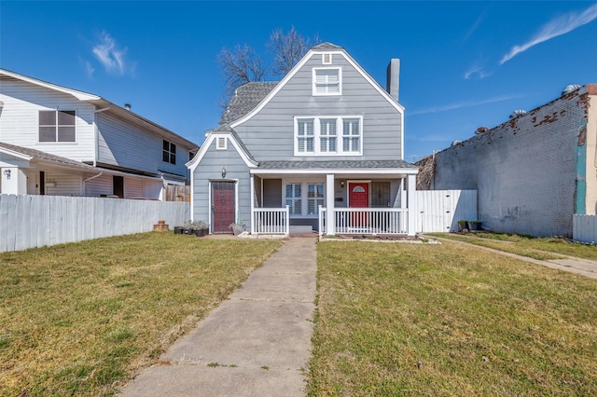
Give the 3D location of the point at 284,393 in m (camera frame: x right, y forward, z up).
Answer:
(-0.10, 2.07, -1.48)

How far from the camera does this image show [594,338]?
9.77ft

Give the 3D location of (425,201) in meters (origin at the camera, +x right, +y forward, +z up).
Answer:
(6.64, 14.22, -0.17)

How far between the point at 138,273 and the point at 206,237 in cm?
570

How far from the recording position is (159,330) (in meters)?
3.00

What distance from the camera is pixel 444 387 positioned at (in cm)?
215

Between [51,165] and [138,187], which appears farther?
[138,187]

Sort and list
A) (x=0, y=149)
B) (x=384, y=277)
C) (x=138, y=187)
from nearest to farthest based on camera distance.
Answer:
(x=384, y=277) → (x=0, y=149) → (x=138, y=187)

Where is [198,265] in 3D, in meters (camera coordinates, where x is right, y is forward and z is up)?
(-2.24, 6.09, -1.49)

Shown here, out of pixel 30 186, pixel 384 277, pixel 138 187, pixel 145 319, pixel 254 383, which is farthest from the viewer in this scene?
pixel 138 187

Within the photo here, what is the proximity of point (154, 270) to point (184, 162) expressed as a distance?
686 inches

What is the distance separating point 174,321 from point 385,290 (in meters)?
3.14

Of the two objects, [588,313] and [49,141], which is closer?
[588,313]

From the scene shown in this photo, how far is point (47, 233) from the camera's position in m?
8.14

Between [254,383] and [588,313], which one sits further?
[588,313]

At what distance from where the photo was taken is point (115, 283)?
4715mm

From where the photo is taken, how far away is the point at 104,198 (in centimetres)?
1042

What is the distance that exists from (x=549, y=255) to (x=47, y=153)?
20025mm

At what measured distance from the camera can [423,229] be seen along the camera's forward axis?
46.8ft

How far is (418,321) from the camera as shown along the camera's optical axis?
3324 mm

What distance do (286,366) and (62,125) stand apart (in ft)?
53.7

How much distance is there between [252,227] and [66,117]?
35.0 ft

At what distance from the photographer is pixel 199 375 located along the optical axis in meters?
2.28
